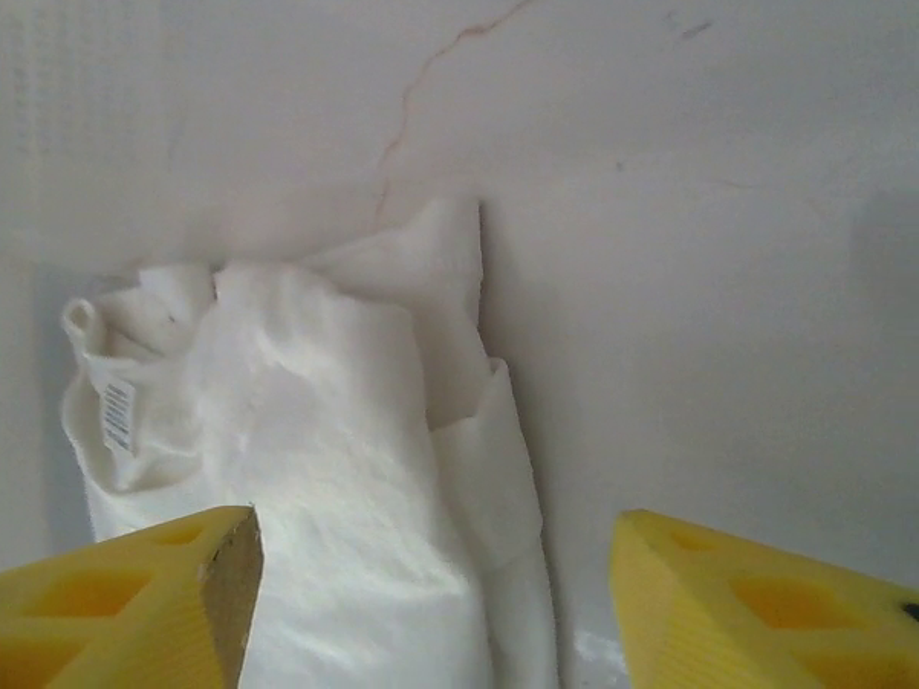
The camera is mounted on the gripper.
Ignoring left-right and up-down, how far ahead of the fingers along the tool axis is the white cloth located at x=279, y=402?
6.9 centimetres
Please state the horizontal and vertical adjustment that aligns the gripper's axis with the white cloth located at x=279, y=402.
left 4.3 centimetres; down 2.2 centimetres
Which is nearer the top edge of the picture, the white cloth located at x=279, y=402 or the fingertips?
the white cloth located at x=279, y=402
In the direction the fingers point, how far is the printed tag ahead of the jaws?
10.8 centimetres
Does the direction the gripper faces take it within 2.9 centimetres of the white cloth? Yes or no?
no
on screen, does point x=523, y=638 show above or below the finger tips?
below
